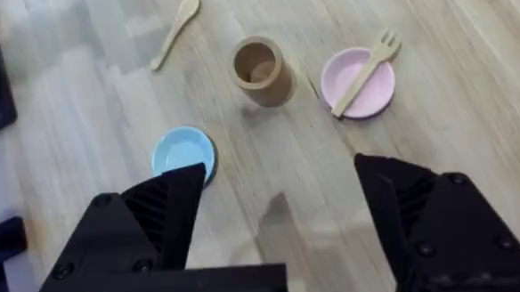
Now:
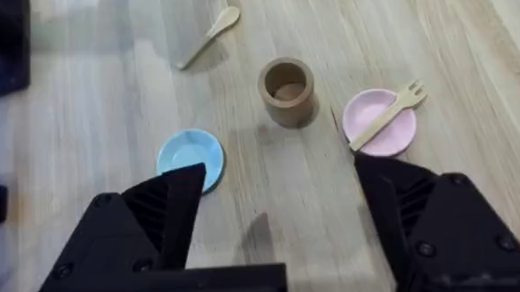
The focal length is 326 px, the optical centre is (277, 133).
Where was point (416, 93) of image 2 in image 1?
[389, 44]
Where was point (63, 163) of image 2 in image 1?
[67, 184]
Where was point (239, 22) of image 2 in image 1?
[200, 10]
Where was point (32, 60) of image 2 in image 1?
[13, 92]
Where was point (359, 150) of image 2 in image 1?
[342, 114]
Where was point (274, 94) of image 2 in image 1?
[249, 76]
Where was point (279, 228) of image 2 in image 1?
[279, 205]
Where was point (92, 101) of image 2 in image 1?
[78, 120]
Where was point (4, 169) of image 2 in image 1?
[14, 201]
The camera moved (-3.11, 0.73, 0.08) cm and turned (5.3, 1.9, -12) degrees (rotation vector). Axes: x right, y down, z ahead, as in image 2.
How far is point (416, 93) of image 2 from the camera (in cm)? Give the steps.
Match in image 1: (389, 44)
Lens distortion: small
Corrected for the turn = (389, 44) rotated by (-5.3, -1.9, 12) degrees = (388, 99)
Shift in x = 388 - 416 = -28 px
Pixels from centre = 388 - 277 = 111 px
Depth = (focal length * move right - pixels from centre * move ahead) / shift = (326 * (-3.11) - 111 * 0.08) / (-28) = (-1013.86 - 8.88) / (-28) = -1022.74 / (-28) = 36.5 cm
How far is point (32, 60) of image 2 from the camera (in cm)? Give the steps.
Match in image 1: (13, 92)
Lens distortion: small
Corrected for the turn = (13, 92) rotated by (-5.3, -1.9, 12) degrees = (10, 66)
Shift in x = 10 - 32 = -22 px
Pixels from centre = 10 - 277 = -267 px
Depth = (focal length * move right - pixels from centre * move ahead) / shift = (326 * (-3.11) - (-267) * 0.08) / (-22) = (-1013.86 - (-21.36)) / (-22) = -992.5 / (-22) = 45.1 cm
